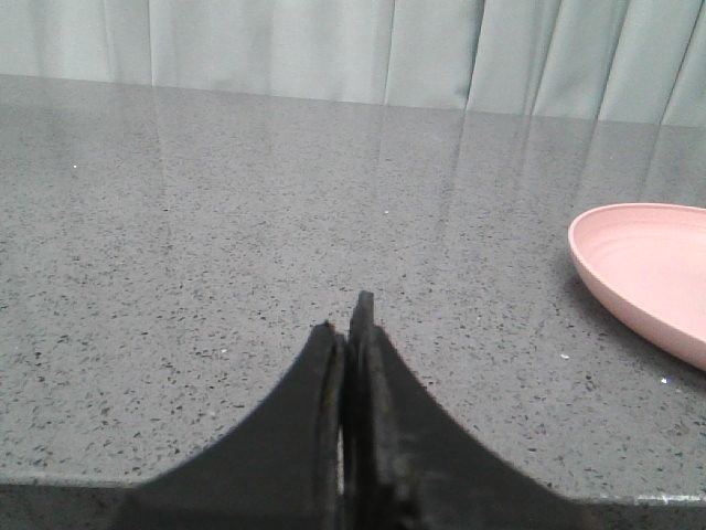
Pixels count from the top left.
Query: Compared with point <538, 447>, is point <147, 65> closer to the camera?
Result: No
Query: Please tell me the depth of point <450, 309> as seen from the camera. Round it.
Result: About 0.29 meters
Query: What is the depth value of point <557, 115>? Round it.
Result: About 0.78 meters
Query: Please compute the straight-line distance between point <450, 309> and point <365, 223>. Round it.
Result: About 0.12 meters
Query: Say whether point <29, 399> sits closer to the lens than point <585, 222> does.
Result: Yes
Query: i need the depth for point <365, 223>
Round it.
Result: About 0.38 meters
